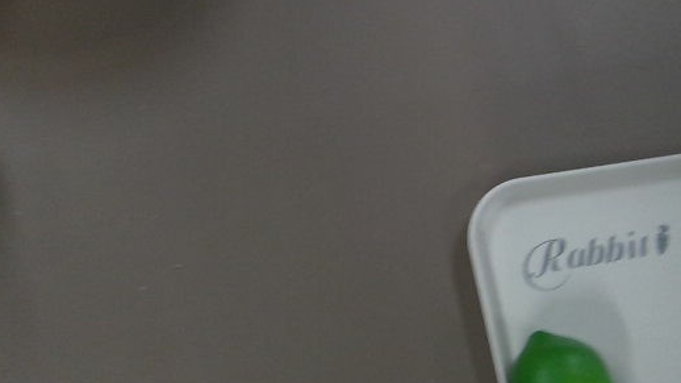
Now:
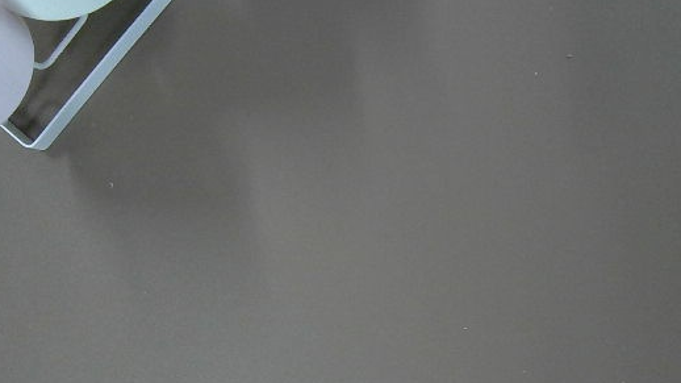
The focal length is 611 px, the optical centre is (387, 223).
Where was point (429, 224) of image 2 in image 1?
out of view
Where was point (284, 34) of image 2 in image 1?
out of view
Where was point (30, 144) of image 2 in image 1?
out of view
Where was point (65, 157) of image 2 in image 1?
out of view
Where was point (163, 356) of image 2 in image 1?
out of view
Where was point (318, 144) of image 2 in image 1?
out of view
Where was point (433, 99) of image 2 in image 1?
[17, 332]
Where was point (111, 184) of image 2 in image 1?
out of view
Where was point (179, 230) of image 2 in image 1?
out of view
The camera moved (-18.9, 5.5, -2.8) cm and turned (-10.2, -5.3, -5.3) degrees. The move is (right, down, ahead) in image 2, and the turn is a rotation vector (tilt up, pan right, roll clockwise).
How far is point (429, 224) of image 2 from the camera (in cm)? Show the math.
In image 1: out of view, so can't triangulate
Depth by eye ≈ 36.3 cm
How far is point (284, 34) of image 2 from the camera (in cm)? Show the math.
In image 1: out of view, so can't triangulate
Depth by eye ≈ 36.4 cm
